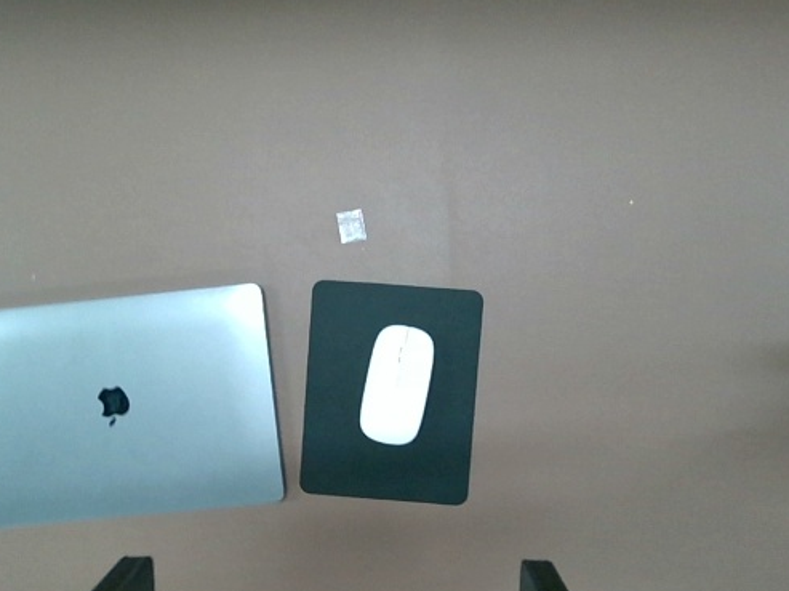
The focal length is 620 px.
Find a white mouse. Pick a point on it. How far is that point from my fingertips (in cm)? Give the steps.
Where the fingertips would meet: pixel (338, 574), depth ≈ 16.4 cm
White mouse: pixel (399, 372), depth ≈ 59.2 cm
Ahead = object depth − fingertip depth = 59.2 − 16.4 = 42.8 cm
Right of the fingertips ≈ 3.1 cm
Down from the fingertips ≈ -3.2 cm
Distance = √(ahead² + right² + down²) = √(42.8² + 3.1² + (-3.2)²) = 43.0 cm
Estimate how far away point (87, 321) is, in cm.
59.0
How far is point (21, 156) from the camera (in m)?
0.595
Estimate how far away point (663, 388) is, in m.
0.589
